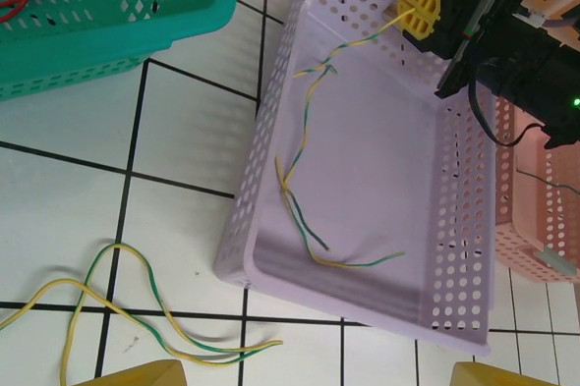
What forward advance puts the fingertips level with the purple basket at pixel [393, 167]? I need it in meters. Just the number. 0.37
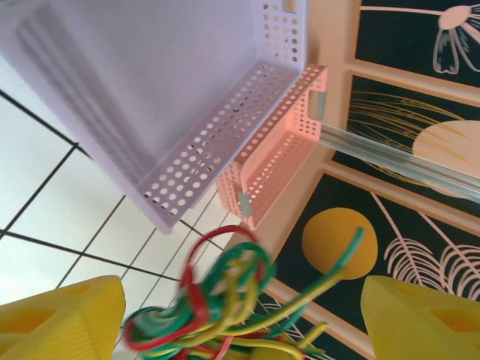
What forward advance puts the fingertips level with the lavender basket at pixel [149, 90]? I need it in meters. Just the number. 0.28
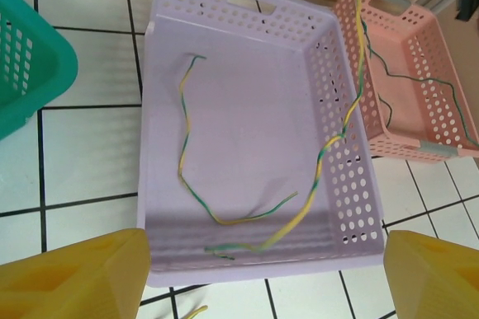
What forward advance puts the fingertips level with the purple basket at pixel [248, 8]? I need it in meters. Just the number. 0.39
